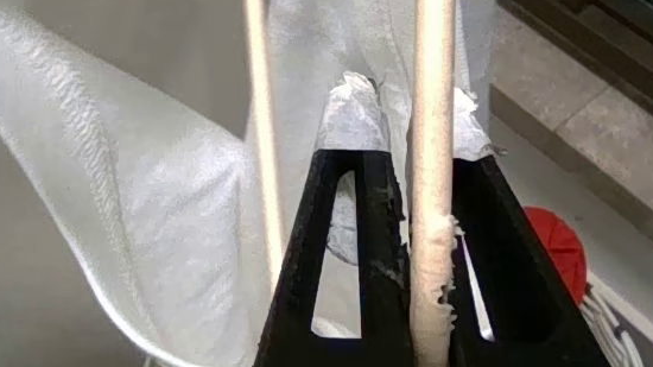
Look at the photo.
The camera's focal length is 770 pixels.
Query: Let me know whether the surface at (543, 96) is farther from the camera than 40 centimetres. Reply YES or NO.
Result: YES
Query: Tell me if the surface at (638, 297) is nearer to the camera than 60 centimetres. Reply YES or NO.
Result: NO
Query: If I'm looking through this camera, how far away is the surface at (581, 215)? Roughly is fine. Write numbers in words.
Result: seventy-nine centimetres
